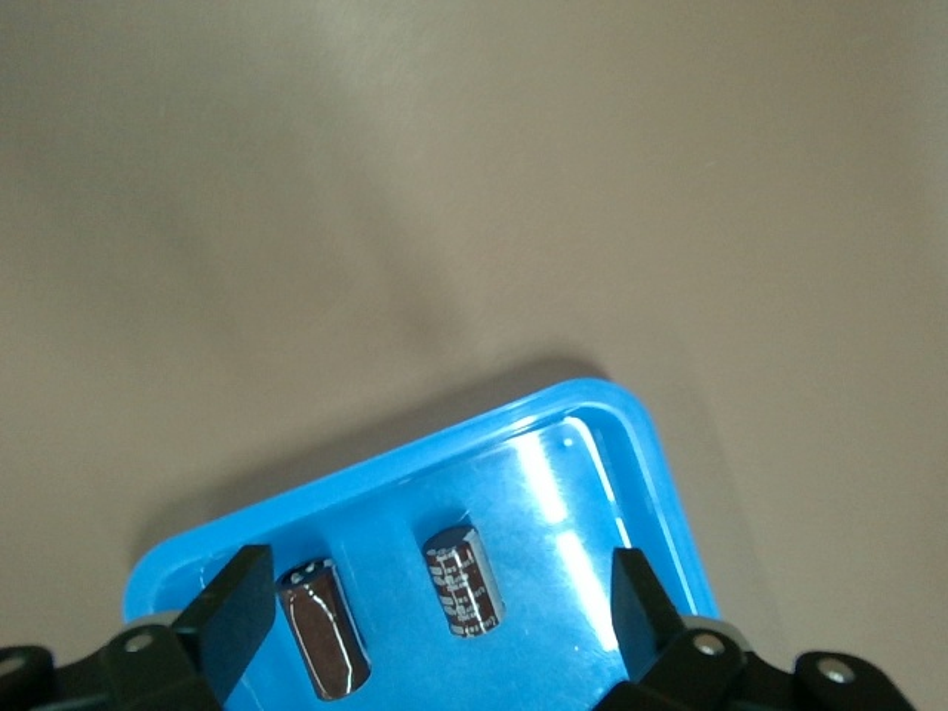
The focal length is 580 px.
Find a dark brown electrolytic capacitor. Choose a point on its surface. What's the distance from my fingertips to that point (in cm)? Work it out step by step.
Where the fingertips would meet: at (442, 578), depth ≈ 16.4 cm
Dark brown electrolytic capacitor: at (311, 596), depth ≈ 26.7 cm
Ahead = object depth − fingertip depth = 26.7 − 16.4 = 10.3 cm
Right of the fingertips ≈ -6.8 cm
Down from the fingertips ≈ 4.7 cm
Straight-line distance = √(ahead² + right² + down²) = √(10.3² + (-6.8)² + 4.7²) = 13.2 cm
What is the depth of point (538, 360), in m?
0.30
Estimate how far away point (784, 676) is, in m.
0.10
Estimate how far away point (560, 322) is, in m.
0.30
